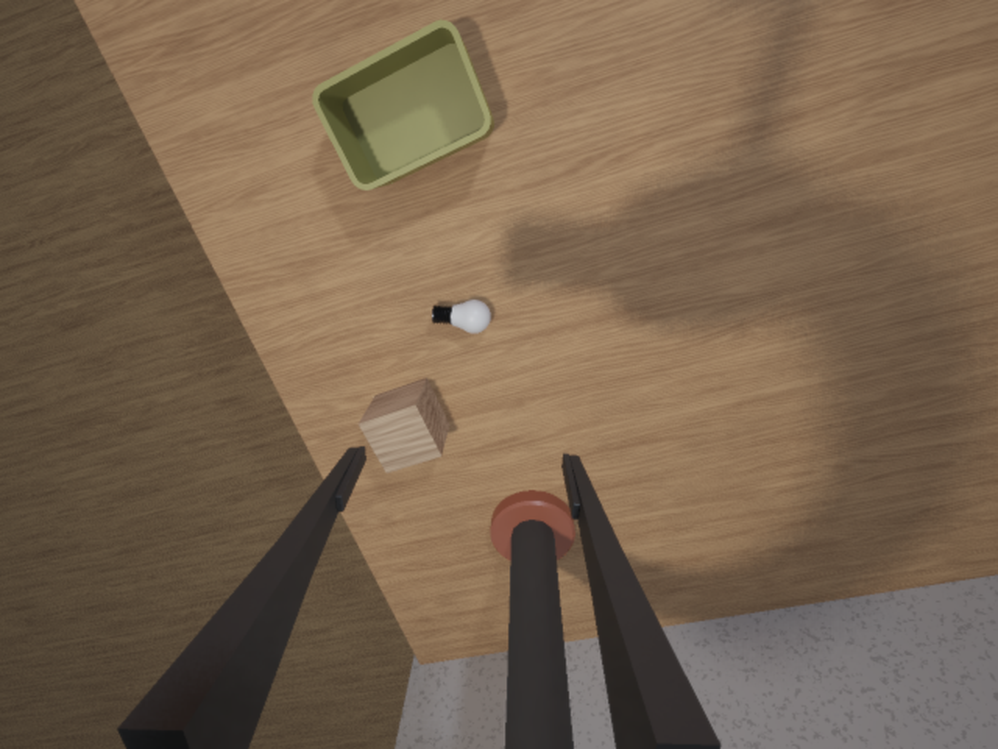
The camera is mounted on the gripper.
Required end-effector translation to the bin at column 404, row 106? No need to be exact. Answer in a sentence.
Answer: To land the fingertips on the bin at column 404, row 106, translate the gripper 58 mm to the left, 142 mm up and 256 mm forward.
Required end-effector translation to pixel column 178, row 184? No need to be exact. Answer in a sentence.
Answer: To land the fingertips on pixel column 178, row 184, translate the gripper 250 mm to the left, 86 mm up and 266 mm forward.
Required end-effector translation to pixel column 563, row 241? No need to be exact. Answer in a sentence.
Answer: To land the fingertips on pixel column 563, row 241, translate the gripper 67 mm to the right, 43 mm up and 256 mm forward.
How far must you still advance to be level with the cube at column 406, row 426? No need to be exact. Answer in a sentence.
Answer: The cube at column 406, row 426 lies ahead of the gripper tips, along the gripper axis, by 206 mm.
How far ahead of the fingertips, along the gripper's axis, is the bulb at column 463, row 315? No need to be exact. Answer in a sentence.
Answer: In the pointing direction, the distance still to close between the jaws and the bulb at column 463, row 315 is 233 mm.
